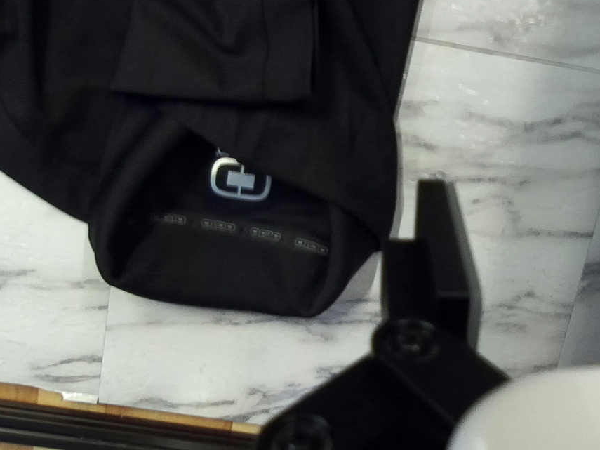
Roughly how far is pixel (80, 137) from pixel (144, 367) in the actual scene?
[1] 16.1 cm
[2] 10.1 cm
1
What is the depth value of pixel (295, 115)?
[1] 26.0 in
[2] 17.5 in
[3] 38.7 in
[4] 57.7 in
2
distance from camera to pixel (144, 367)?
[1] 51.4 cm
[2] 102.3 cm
1
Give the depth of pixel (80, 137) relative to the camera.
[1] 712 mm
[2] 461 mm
2
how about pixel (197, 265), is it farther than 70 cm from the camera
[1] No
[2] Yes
1
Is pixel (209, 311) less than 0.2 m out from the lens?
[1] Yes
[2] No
2
